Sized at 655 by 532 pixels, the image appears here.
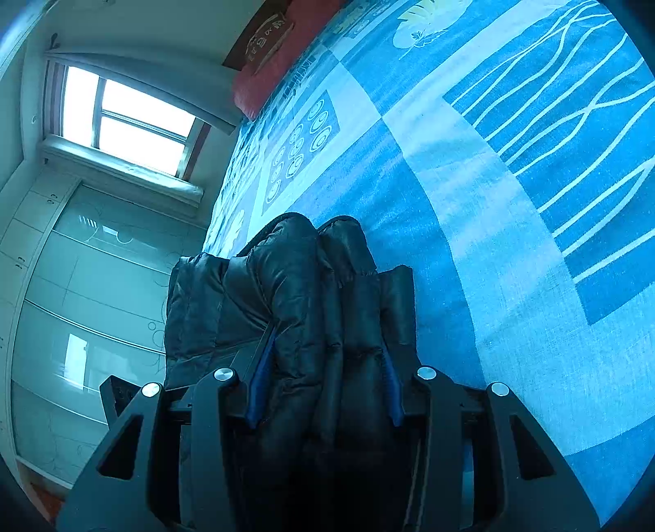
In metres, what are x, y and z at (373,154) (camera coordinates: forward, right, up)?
(0.161, 0.031, 0.076)

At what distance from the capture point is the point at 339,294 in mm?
113

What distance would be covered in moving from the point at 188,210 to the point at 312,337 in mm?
2560

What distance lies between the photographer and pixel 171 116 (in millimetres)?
1507

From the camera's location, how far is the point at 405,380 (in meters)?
0.072

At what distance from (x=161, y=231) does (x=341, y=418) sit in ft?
8.672

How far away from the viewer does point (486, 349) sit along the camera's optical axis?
0.073 m

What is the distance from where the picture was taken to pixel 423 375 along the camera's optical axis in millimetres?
71

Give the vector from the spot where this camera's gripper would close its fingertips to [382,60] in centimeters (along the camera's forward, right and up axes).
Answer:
(6.1, 5.4, 24.5)

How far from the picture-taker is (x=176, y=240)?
217.3cm

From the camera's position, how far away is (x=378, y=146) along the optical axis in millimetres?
157

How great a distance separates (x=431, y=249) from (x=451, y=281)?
0.74 inches

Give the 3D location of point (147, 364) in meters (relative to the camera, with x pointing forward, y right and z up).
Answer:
(1.521, -1.449, -0.803)

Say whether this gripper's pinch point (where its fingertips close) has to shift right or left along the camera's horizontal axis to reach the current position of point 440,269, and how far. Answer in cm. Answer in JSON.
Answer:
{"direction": "right", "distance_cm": 4.7}

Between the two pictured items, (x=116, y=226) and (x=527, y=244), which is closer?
(x=527, y=244)

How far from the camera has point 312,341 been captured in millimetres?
96

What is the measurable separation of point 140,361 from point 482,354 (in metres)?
2.235

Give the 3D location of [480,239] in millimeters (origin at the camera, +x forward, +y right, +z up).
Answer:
(86, 60, 10)

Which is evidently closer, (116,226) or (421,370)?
(421,370)

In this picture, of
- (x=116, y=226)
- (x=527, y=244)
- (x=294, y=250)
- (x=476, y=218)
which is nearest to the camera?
(x=527, y=244)

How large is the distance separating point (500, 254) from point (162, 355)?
7.353ft

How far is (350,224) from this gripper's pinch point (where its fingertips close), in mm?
58

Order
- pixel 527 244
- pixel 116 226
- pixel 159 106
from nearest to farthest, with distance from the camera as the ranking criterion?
pixel 527 244 → pixel 159 106 → pixel 116 226

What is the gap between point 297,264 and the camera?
0.113 metres

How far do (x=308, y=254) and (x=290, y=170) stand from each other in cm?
21.0

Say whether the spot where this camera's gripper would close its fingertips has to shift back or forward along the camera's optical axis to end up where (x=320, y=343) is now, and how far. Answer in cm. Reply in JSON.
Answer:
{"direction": "back", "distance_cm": 3.3}

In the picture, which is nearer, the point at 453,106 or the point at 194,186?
the point at 453,106
